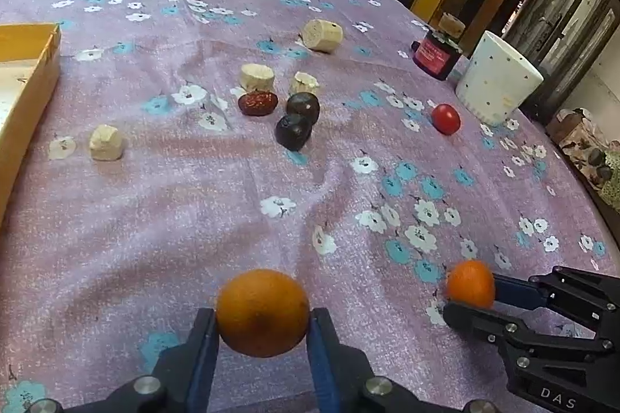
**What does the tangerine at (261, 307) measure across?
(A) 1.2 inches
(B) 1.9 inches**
A

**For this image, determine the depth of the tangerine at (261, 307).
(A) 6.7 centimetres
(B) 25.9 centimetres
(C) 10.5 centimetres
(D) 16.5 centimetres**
C

